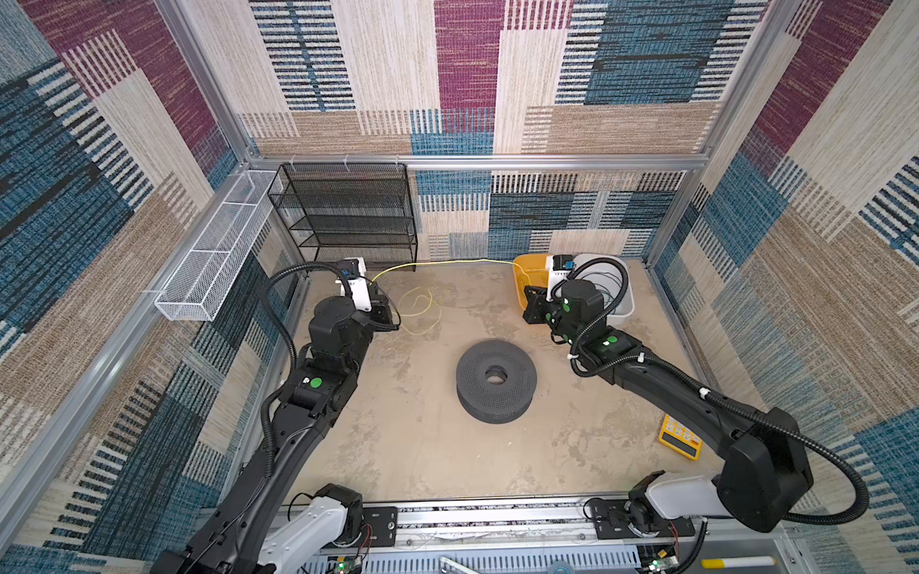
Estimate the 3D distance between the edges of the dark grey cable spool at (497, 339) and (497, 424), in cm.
21.0
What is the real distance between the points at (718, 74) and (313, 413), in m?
1.10
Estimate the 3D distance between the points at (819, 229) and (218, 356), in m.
1.26
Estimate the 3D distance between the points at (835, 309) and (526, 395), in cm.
60.4
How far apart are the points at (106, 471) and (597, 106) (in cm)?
119.7
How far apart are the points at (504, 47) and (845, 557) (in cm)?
117.9
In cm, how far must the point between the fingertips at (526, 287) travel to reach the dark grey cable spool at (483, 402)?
28.6
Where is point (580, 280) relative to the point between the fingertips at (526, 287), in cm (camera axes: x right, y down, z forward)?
6.3, -0.6, -18.3
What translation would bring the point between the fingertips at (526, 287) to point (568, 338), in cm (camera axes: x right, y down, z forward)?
4.9, 9.7, -16.2
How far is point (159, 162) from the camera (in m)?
0.69
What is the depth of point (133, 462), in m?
0.61
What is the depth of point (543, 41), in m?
0.78
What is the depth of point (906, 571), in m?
0.56
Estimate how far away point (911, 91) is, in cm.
53.8
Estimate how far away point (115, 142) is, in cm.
59.8
